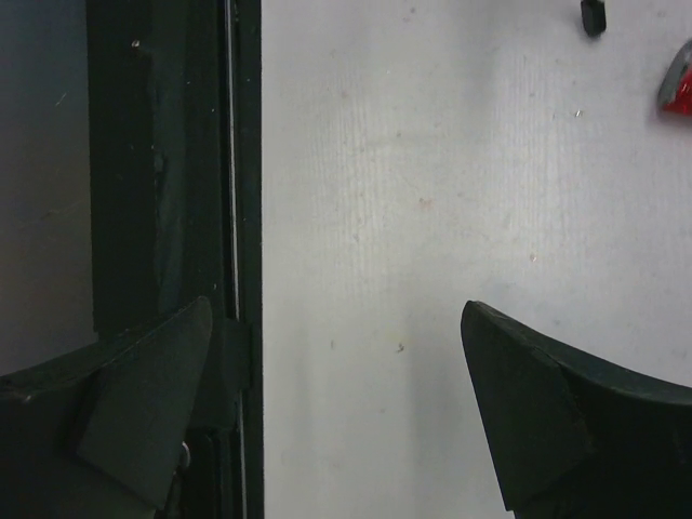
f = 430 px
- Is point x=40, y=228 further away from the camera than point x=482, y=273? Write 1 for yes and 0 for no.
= 1
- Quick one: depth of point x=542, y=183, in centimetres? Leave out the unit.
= 27.1
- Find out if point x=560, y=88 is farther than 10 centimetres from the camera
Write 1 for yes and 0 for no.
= 1
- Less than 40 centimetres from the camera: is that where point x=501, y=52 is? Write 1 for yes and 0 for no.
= 1
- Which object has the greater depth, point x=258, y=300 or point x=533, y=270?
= point x=258, y=300
